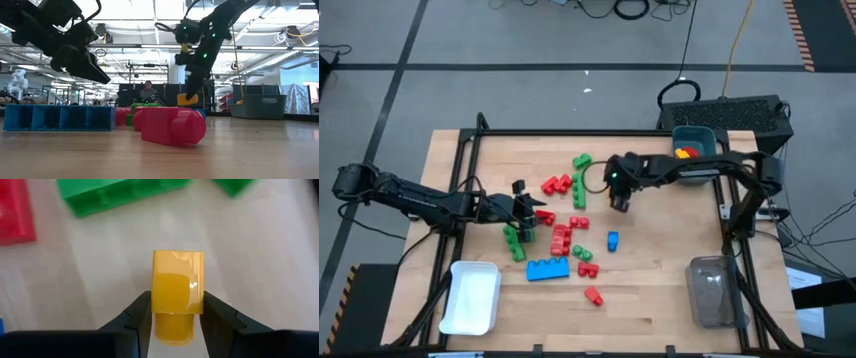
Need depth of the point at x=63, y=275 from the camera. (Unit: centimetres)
15.4 cm

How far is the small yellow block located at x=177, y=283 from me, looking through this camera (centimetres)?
9.2 cm

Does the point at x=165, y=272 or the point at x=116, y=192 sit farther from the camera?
The point at x=116, y=192

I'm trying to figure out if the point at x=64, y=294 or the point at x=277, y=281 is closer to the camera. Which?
The point at x=64, y=294

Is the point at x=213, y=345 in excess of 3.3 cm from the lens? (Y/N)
Y

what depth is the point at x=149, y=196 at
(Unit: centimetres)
17.3 cm

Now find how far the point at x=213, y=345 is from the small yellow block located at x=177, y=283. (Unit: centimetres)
3.7 cm

